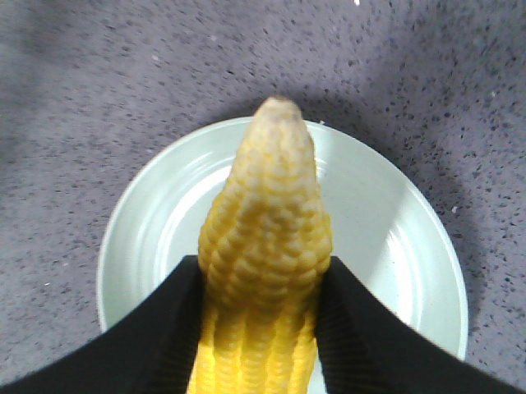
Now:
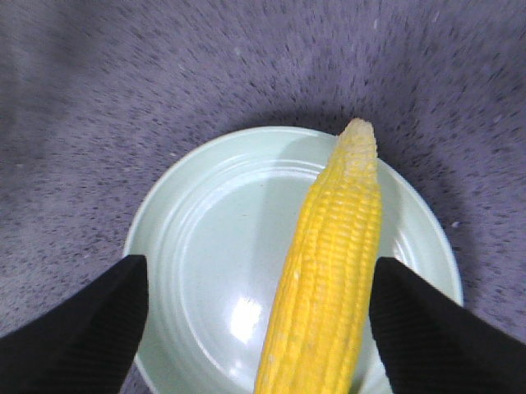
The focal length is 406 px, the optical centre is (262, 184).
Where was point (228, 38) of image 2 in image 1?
[203, 23]
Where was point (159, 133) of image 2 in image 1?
[133, 129]
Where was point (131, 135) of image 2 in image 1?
[105, 132]
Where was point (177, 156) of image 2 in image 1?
[154, 152]
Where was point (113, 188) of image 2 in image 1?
[89, 190]
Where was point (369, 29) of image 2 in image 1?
[351, 5]
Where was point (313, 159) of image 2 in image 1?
hidden
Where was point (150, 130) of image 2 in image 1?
[125, 127]
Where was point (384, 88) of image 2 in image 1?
[370, 67]
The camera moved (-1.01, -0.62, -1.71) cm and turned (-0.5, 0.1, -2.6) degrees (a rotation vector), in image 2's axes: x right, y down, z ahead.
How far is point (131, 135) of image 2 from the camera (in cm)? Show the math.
Match in image 1: (105, 132)
Lens distortion: small
With the camera's turn undone = (105, 132) rotated by (0.5, -0.1, 2.6) degrees = (107, 121)
Parallax in x = 107 - 131 = -24 px
Pixels from centre = 107 - 262 = -155 px
Depth = (focal length · move right - pixels from centre · move ahead) / parallax = (406 · (-1.01) - (-155) · (-1.71)) / (-24) = (-410.06 - 265.05) / (-24) = -675.11 / (-24) = 28.1 cm
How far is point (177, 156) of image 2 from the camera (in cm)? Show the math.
Match in image 1: (154, 152)
Lens distortion: small
With the camera's turn undone = (154, 152) rotated by (0.5, -0.1, 2.6) degrees = (155, 144)
Parallax in x = 155 - 177 = -22 px
Pixels from centre = 155 - 262 = -107 px
Depth = (focal length · move right - pixels from centre · move ahead) / parallax = (406 · (-1.01) - (-107) · (-1.71)) / (-22) = (-410.06 - 182.97) / (-22) = -593.03 / (-22) = 27.0 cm
